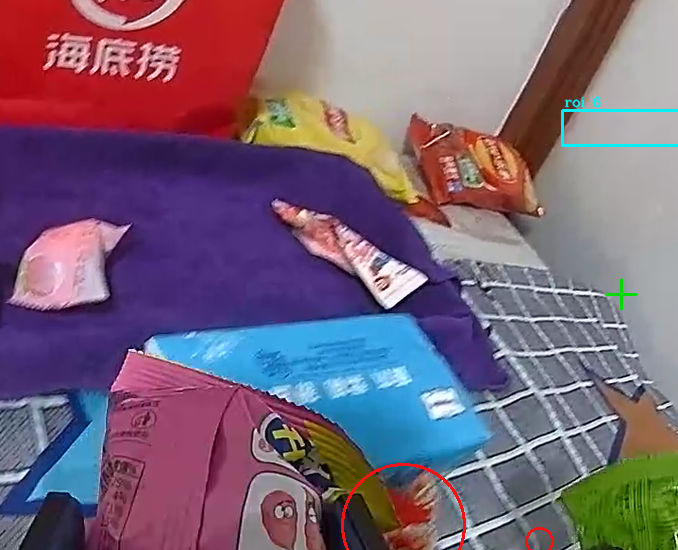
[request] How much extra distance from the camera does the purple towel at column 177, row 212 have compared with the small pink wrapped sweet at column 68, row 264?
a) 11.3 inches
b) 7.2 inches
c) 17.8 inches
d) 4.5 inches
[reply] d
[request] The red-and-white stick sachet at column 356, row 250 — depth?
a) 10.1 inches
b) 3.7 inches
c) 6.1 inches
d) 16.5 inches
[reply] d
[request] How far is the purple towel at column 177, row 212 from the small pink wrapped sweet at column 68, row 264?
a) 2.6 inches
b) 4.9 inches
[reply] b
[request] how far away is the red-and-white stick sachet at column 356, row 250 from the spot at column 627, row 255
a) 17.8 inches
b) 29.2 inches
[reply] a
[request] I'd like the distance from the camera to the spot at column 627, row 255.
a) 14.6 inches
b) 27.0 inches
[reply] b
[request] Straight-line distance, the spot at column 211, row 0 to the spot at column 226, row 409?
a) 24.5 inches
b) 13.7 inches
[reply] b
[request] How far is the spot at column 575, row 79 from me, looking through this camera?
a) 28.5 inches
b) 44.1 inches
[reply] a
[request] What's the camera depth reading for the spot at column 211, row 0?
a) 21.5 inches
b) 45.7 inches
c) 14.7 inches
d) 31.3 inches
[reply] c
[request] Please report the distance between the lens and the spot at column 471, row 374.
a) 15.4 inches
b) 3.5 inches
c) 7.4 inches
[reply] a
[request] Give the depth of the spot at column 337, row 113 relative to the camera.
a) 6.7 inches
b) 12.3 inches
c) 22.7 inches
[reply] c
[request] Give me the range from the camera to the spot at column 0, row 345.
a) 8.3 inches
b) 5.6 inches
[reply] a
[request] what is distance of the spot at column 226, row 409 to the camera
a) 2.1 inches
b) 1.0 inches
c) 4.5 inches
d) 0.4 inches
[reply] c
